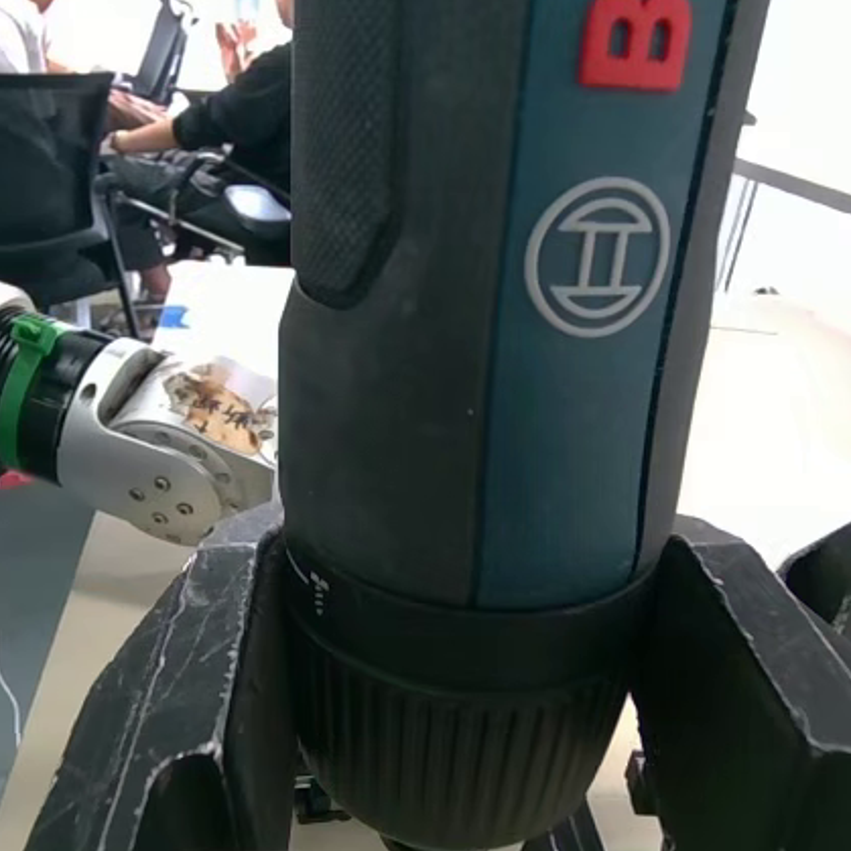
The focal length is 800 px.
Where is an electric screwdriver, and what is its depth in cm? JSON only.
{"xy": [514, 120], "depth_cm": 5.6}
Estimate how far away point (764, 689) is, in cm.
6.0
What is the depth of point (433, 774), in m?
0.077
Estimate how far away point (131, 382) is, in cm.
26.2
